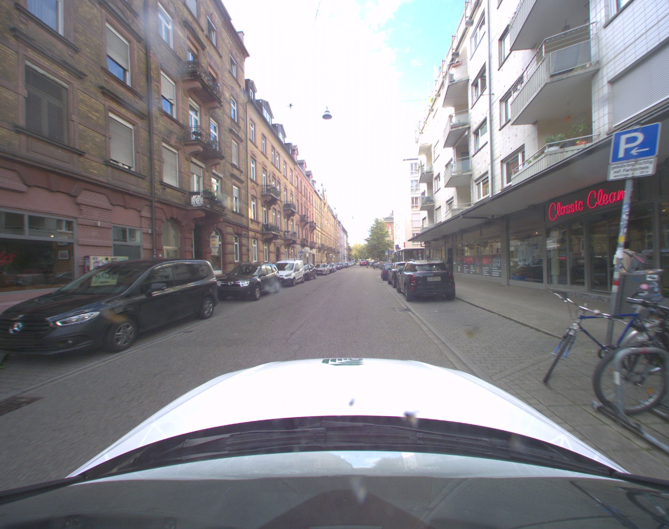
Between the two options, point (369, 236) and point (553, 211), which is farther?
point (369, 236)

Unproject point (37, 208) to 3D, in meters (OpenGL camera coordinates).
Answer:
(-8.87, 1.57, -7.35)

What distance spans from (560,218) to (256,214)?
68.3 ft

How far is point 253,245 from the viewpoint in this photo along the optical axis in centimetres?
2217

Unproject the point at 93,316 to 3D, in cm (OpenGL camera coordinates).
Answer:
(-443, -95, -451)

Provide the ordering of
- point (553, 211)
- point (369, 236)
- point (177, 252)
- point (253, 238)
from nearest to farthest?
1. point (553, 211)
2. point (177, 252)
3. point (253, 238)
4. point (369, 236)

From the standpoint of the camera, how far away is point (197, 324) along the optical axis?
686cm

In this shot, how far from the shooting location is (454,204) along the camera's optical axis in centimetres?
1817

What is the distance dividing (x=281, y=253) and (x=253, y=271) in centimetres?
1546

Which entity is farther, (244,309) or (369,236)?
(369,236)

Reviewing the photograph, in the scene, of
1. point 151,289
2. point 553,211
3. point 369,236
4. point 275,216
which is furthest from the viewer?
point 369,236

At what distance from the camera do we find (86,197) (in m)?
8.70

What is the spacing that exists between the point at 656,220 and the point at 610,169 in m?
4.82

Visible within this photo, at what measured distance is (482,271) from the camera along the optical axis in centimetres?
1467

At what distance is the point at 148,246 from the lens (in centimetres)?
1109

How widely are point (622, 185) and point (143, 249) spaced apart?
1650 centimetres

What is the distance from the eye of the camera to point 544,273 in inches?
376

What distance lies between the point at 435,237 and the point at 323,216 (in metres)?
38.3

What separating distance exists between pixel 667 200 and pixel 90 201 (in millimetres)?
16349

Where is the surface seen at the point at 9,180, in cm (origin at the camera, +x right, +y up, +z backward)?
(-895, 220, -680)

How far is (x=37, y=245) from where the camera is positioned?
9215 millimetres

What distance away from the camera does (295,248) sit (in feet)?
114

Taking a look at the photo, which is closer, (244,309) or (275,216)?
(244,309)
